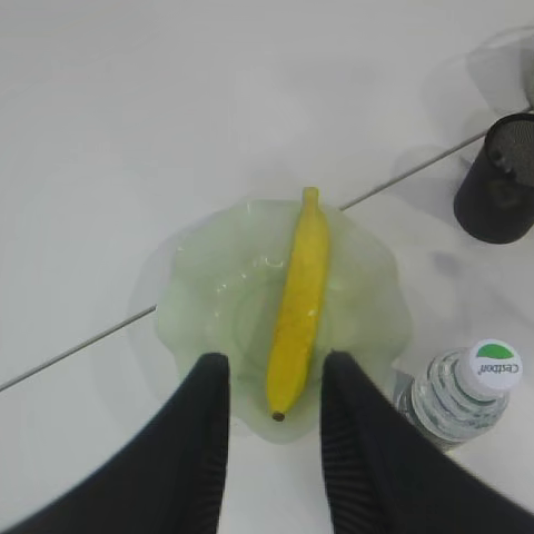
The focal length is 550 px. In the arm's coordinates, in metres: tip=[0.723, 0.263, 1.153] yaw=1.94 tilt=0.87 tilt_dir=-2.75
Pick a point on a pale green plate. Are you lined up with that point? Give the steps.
Pale green plate: pixel (218, 305)
Where the gripper would land if lowered vertically: (280, 507)
Gap right in the picture ≈ -0.058 m
Gap up in the picture ≈ 0.172 m
Picture right, in the arm's axes = (cos(yaw), sin(yaw)) = (cos(1.94), sin(1.94)) = (-0.361, 0.933)
Picture up, in the arm's axes = (-sin(yaw), cos(yaw)) = (-0.933, -0.361)
Move = gap right * picture right + gap up * picture up = -0.058 * (-0.361, 0.933) + 0.172 * (-0.933, -0.361) = (-0.140, -0.116) m
Target = tip + move = (0.723, 0.263) + (-0.140, -0.116) = (0.583, 0.147) m
Length of the move = sqrt((-0.140)^2 + (-0.116)^2) = 0.182 m
Lined up (within 0.02 m)? 0.182 >= 0.02, so no
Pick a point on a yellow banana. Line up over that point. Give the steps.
Yellow banana: pixel (303, 297)
Where the gripper would land if lowered vertically: (280, 507)
Gap right in the picture ≈ 0.022 m
Gap up in the picture ≈ 0.168 m
Picture right, in the arm's axes = (cos(yaw), sin(yaw)) = (cos(1.94), sin(1.94)) = (-0.361, 0.933)
Picture up, in the arm's axes = (-sin(yaw), cos(yaw)) = (-0.933, -0.361)
Move = gap right * picture right + gap up * picture up = 0.022 * (-0.361, 0.933) + 0.168 * (-0.933, -0.361) = (-0.165, -0.040) m
Target = tip + move = (0.723, 0.263) + (-0.165, -0.040) = (0.558, 0.223) m
Length of the move = sqrt((-0.165)^2 + (-0.040)^2) = 0.170 m
Lined up already (within 0.02 m)? 0.170 >= 0.02, so no
